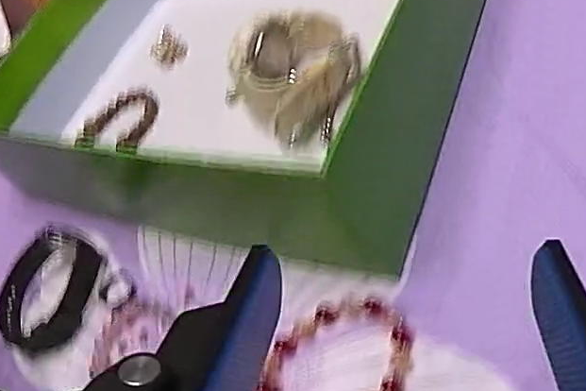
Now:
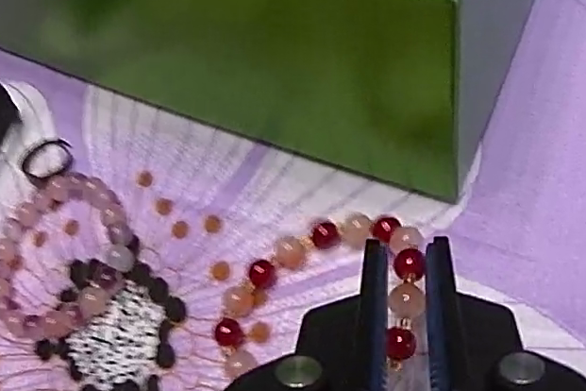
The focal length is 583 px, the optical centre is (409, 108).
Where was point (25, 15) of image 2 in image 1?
[80, 186]
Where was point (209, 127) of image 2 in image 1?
[228, 249]
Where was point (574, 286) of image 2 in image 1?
[487, 327]
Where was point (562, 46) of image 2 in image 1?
[479, 136]
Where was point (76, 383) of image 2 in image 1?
out of view
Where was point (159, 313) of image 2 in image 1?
hidden
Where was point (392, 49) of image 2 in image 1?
[310, 198]
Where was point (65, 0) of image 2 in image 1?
[106, 179]
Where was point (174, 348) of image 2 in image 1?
out of view
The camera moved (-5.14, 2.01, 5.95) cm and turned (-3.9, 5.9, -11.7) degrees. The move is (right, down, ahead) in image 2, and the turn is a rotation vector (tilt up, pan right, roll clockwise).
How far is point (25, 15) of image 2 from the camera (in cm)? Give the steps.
In image 1: (80, 186)
Lens distortion: too large to triangulate
Estimated depth: about 18.3 cm
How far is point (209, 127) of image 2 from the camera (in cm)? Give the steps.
In image 1: (228, 249)
Lens distortion: too large to triangulate
Estimated depth: about 18.7 cm
